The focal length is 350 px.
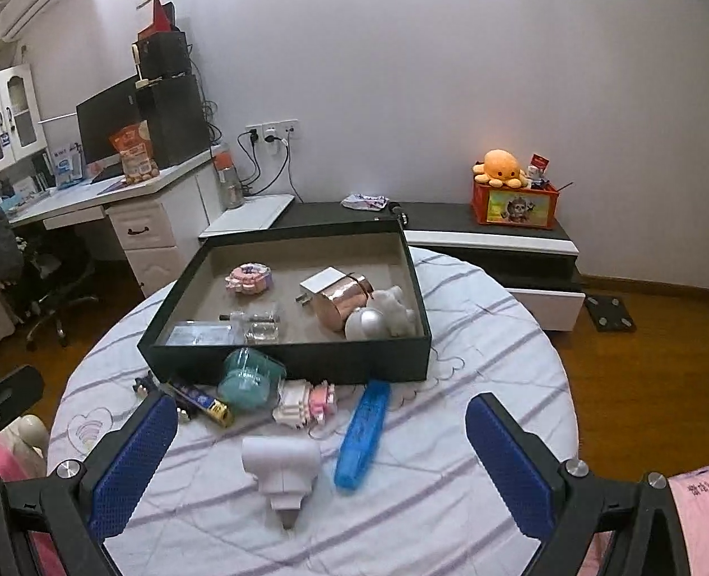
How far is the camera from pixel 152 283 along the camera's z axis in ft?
4.214

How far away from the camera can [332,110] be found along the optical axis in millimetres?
1297

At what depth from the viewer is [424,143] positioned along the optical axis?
52.10 inches

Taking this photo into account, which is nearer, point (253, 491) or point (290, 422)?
point (253, 491)

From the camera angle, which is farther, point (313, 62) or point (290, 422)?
point (313, 62)

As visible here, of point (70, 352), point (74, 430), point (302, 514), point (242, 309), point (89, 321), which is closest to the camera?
point (302, 514)

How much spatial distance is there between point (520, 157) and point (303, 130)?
0.934 m

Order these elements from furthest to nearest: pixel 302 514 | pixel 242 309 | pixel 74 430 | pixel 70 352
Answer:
pixel 70 352, pixel 242 309, pixel 74 430, pixel 302 514

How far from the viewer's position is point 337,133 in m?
1.355

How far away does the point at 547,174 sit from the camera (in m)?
1.282

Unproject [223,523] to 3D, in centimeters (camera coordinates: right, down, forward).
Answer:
(-9.3, 17.4, 19.9)

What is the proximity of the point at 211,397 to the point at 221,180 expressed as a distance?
1344 millimetres

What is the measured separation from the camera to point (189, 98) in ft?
3.860

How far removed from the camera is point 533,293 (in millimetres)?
1149

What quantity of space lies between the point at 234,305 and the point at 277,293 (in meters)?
0.057

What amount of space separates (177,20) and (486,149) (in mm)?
1502

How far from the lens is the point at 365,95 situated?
4.079ft

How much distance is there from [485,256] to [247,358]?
3.524 ft

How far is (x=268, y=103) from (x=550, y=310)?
56.01 inches

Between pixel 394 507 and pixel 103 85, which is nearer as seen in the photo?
pixel 394 507

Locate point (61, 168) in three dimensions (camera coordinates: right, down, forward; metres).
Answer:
(-1.870, -0.815, 1.548)

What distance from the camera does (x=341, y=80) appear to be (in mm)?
1220

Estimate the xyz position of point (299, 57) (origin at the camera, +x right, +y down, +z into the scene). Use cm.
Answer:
(-19.8, -94.4, 117.3)
